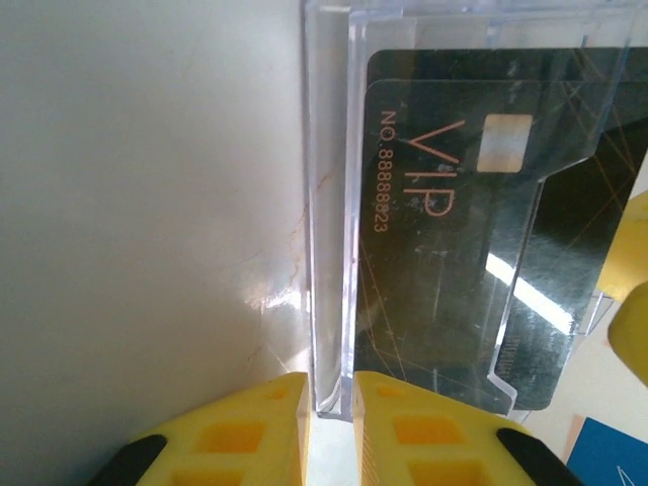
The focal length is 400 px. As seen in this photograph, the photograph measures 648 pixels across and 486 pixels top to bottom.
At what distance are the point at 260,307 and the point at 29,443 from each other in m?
0.041

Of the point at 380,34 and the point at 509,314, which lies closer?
the point at 380,34

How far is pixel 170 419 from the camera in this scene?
0.068 metres

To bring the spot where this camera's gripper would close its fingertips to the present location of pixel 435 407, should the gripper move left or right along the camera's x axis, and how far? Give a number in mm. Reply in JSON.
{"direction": "right", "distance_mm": 18}

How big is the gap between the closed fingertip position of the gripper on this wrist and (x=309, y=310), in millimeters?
19

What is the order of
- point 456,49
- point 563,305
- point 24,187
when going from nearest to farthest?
point 24,187, point 456,49, point 563,305

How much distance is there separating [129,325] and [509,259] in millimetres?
77

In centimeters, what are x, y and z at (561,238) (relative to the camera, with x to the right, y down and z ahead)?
(5.1, -0.1, 8.6)

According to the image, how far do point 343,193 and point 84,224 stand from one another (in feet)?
0.179

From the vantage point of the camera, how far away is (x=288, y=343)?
0.306 ft

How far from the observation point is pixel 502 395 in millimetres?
107

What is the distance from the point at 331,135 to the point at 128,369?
0.184 ft

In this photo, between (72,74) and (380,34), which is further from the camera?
(380,34)

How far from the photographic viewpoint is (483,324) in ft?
0.319

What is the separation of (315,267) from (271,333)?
0.018 metres

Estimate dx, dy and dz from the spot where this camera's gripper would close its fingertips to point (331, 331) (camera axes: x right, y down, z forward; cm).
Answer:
(0.0, -1.2, 1.0)

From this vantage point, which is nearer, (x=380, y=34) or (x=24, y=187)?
(x=24, y=187)

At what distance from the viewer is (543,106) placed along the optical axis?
0.073m

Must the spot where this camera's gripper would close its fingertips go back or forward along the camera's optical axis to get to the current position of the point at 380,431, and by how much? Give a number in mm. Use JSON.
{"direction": "back", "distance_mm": 30}

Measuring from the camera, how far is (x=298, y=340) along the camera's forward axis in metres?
0.097

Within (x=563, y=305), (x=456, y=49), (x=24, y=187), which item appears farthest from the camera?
(x=563, y=305)

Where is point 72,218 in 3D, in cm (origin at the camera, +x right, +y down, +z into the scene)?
(-3.0, -0.3, 4.7)

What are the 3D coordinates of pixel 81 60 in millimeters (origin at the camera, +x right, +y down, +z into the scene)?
(-26, -20, 43)

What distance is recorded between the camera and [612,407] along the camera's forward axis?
0.593 meters

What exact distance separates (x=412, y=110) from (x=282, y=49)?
0.026 metres

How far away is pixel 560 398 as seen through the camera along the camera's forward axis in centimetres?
63.6

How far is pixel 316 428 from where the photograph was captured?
0.390 ft
